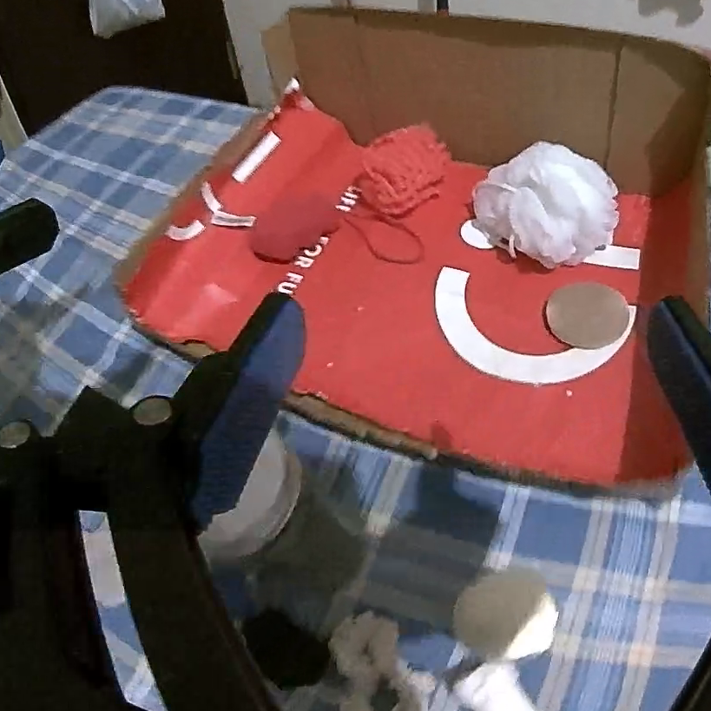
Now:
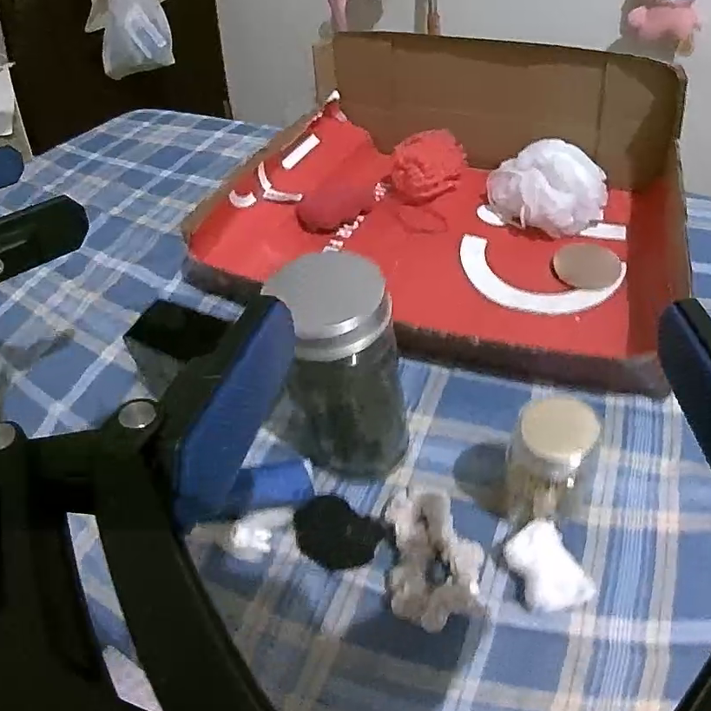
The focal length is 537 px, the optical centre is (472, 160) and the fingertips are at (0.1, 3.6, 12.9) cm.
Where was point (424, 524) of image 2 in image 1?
[369, 657]
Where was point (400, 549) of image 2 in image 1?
[345, 679]
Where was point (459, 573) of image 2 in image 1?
[407, 700]
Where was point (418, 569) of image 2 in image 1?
[363, 700]
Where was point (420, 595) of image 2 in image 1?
out of view
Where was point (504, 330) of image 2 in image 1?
[480, 408]
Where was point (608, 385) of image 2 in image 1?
[597, 489]
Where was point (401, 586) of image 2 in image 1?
out of view
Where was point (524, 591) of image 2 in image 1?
out of view
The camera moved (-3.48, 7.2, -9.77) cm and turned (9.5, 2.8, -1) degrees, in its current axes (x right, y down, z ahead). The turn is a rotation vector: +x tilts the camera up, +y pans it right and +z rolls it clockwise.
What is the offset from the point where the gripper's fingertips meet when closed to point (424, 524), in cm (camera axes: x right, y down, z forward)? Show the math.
In image 1: (369, 657)
Lens distortion: too large to triangulate
Depth by eye ≈ 21.6 cm
Right of the camera ≈ -2.3 cm
Down from the camera ≈ 17.7 cm
From the fingertips = (right, down, depth) - fingertips = (-2.3, 17.7, 21.6) - (0.1, 3.6, 12.9) = (-2.4, 14.1, 8.7) cm
Between the fingers? no
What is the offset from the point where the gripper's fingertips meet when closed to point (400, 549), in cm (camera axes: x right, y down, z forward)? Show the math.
In image 1: (345, 679)
Lens distortion: too large to triangulate
Depth by eye ≈ 20.7 cm
Right of the camera ≈ -3.4 cm
Down from the camera ≈ 18.8 cm
From the fingertips = (right, down, depth) - fingertips = (-3.4, 18.8, 20.7) - (0.1, 3.6, 12.9) = (-3.5, 15.2, 7.8) cm
Between the fingers? no
